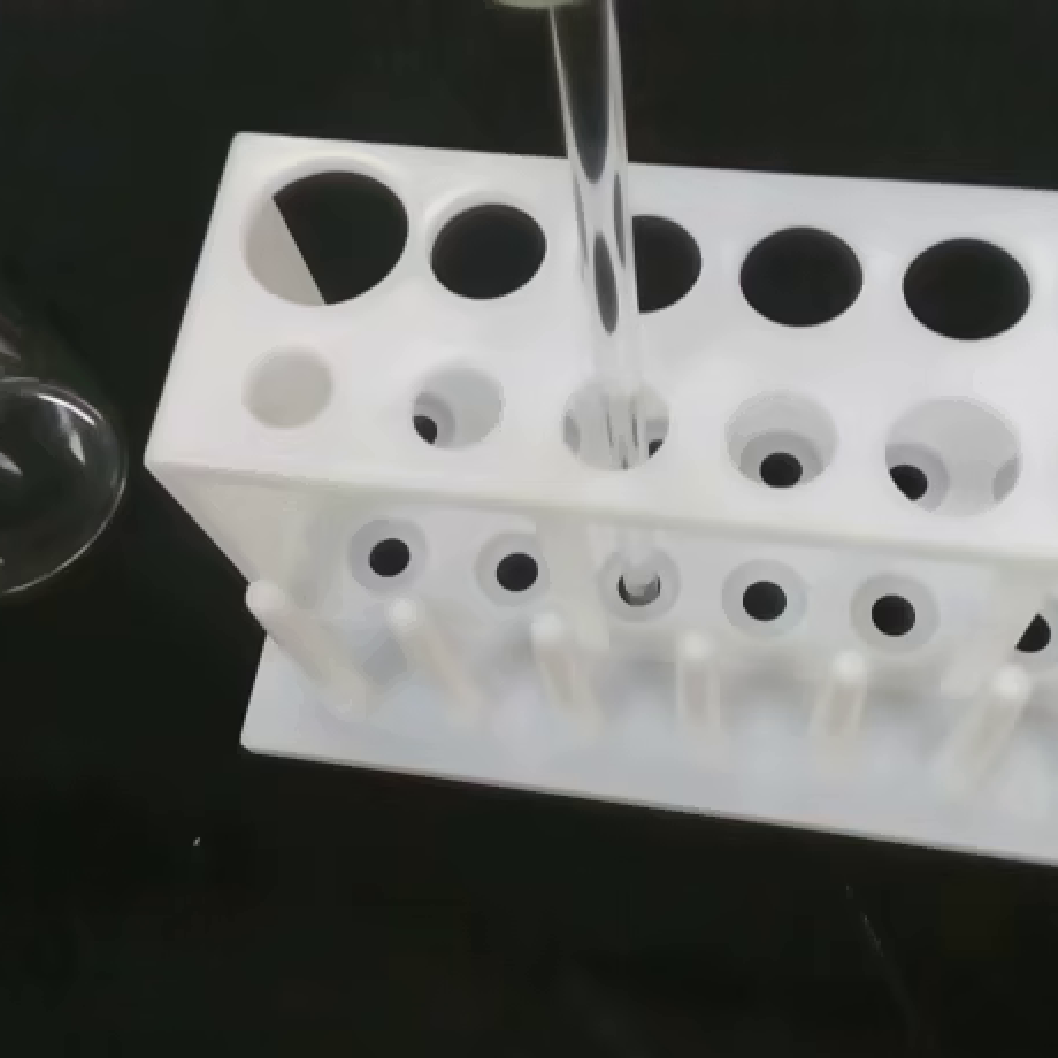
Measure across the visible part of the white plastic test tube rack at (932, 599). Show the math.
Physical size ≈ 13.1 cm
Opposite edges: (716, 813), (767, 176)
Size in the image = √((767 - 716)² + (813 - 176)²) = 639 px
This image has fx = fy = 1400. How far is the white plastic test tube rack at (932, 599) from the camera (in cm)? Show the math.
Distance = focal length × physical size / size in the image = 1400 × 13.1 / 639 = 28.7 cm
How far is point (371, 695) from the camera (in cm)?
31.1
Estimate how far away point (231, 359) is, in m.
0.25
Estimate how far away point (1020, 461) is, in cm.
23.3
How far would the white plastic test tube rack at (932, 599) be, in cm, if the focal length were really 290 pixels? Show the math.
Distance = focal length × physical size / size in the image = 290 × 13.1 / 639 = 5.9 cm
